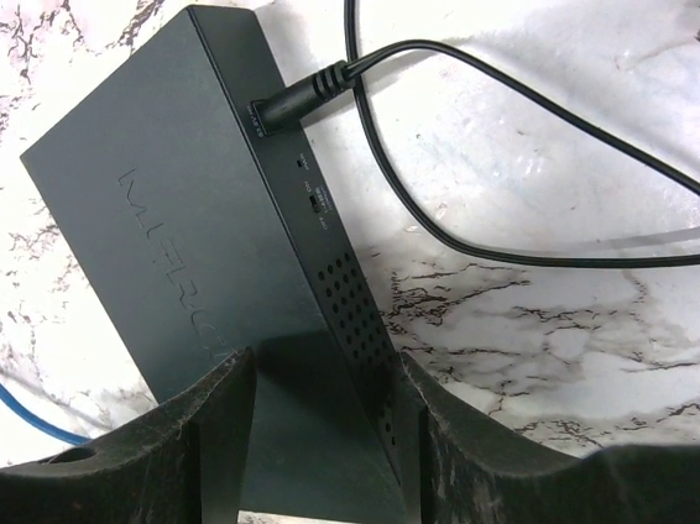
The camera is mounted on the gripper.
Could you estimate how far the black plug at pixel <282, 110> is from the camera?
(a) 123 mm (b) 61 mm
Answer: (a) 123 mm
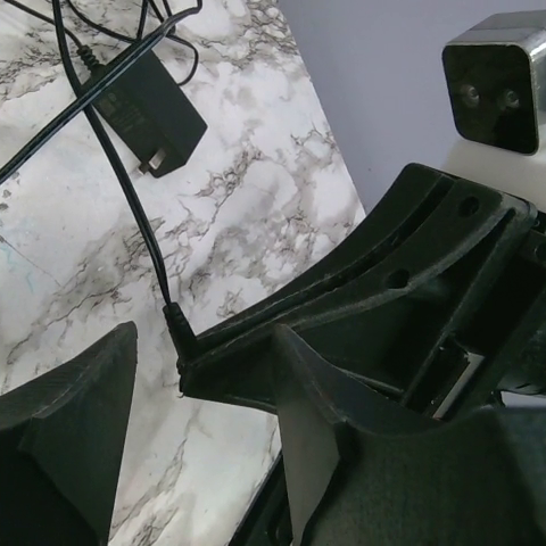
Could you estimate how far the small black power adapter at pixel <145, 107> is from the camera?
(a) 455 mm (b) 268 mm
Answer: (b) 268 mm
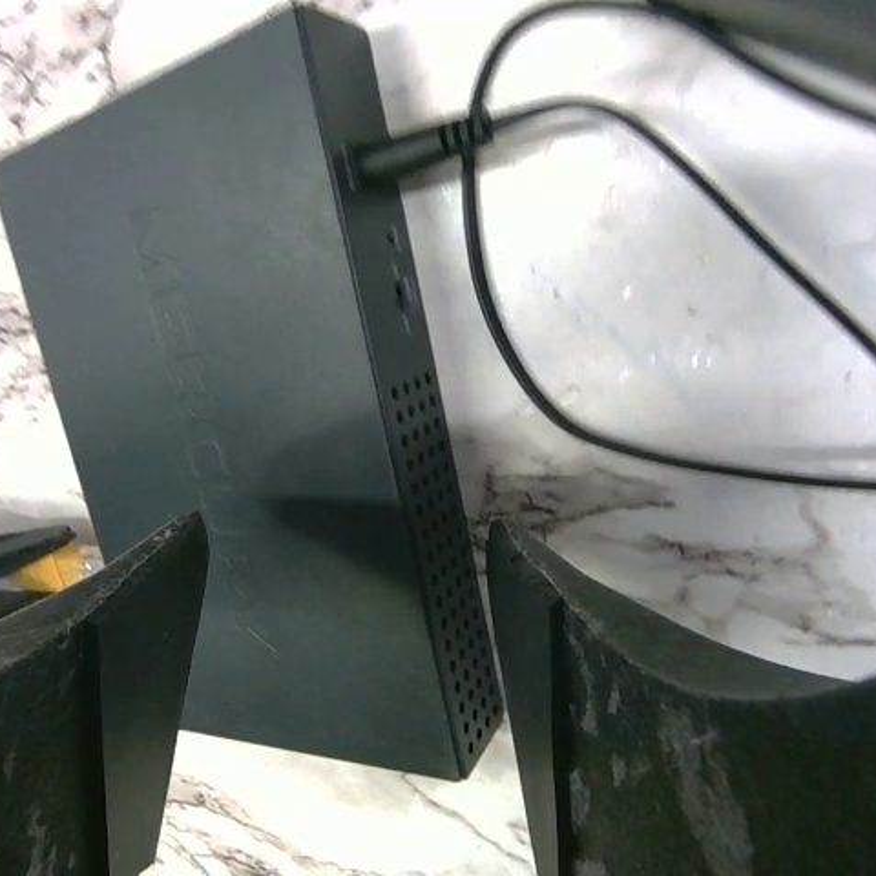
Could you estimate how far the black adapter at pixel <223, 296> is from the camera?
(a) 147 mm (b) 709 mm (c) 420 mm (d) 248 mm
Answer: (a) 147 mm
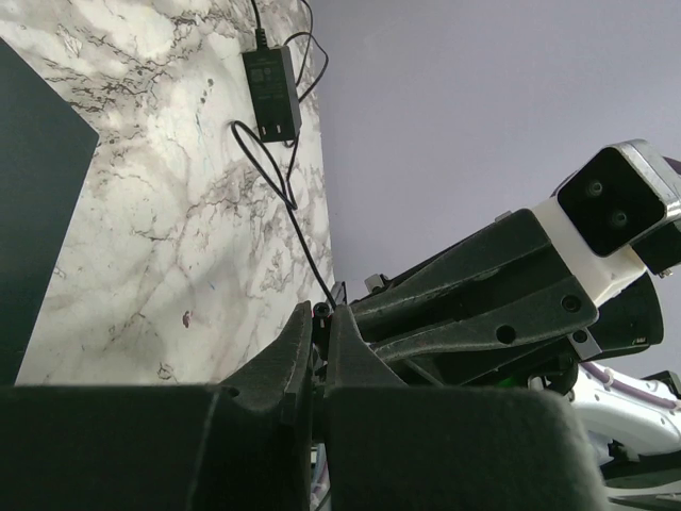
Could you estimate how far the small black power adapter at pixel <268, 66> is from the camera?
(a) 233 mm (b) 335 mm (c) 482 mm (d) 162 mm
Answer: (b) 335 mm
